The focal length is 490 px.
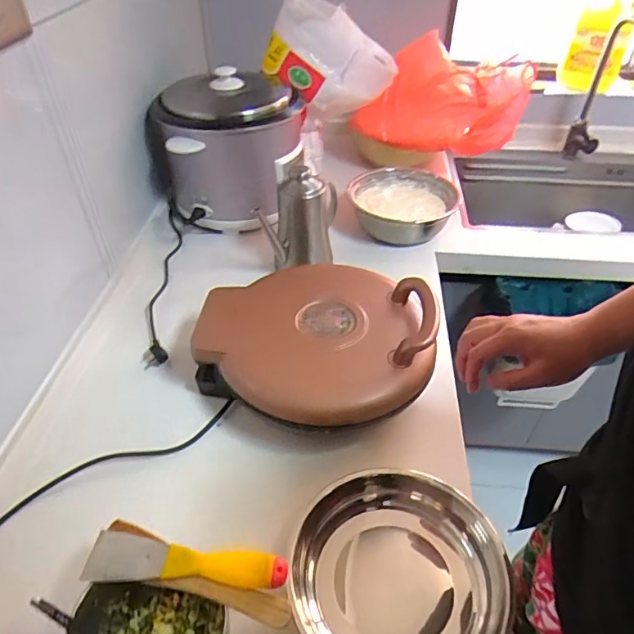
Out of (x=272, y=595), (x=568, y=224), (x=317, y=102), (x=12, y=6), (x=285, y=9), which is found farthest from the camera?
(x=568, y=224)

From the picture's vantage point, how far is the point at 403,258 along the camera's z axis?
1.08 m

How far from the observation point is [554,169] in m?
1.42

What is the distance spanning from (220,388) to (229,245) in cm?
44.1

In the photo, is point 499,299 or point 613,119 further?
point 613,119

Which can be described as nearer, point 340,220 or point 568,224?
point 340,220

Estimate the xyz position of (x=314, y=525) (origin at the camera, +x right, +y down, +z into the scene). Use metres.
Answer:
(-0.003, 0.242, 0.557)

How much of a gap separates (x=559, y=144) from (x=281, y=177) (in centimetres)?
92.0

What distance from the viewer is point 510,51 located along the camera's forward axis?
5.678 feet

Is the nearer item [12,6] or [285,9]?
[12,6]

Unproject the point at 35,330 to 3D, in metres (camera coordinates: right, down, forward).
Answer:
(-0.498, 0.024, 0.866)

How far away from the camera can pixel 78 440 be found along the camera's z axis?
0.74 meters

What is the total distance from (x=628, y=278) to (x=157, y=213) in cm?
101.8

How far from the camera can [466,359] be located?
53.4 cm

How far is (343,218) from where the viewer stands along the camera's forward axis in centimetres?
108.5

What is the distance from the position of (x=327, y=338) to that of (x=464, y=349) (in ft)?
0.71

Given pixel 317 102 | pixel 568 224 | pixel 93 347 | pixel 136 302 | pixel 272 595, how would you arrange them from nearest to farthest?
pixel 272 595, pixel 93 347, pixel 136 302, pixel 317 102, pixel 568 224

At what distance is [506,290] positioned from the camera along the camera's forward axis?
107.6 cm

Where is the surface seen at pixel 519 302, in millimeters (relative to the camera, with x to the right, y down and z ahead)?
(447, -31, 1092)

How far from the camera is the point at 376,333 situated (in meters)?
0.71

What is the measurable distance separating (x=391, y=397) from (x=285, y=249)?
1.353 feet

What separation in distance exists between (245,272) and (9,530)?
0.60 m

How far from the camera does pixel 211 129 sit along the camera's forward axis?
0.94m
